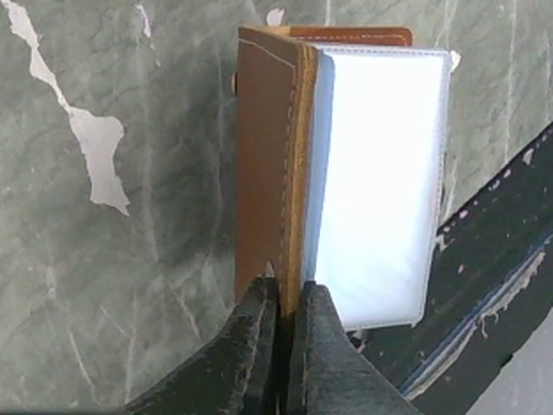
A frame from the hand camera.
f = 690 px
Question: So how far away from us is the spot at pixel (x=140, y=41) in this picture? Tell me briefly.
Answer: Approximately 22.6 cm.

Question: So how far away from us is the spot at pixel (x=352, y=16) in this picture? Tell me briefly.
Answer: Approximately 27.8 cm.

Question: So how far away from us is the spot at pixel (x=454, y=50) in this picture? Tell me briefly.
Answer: Approximately 32.1 cm.

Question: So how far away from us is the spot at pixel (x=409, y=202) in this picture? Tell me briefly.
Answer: Approximately 21.6 cm.

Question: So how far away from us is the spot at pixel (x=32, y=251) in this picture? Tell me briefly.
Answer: Approximately 21.9 cm.

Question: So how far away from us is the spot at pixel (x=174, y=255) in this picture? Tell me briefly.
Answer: Approximately 25.1 cm.

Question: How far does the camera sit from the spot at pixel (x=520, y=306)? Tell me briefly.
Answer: Somewhere near 39.7 cm.

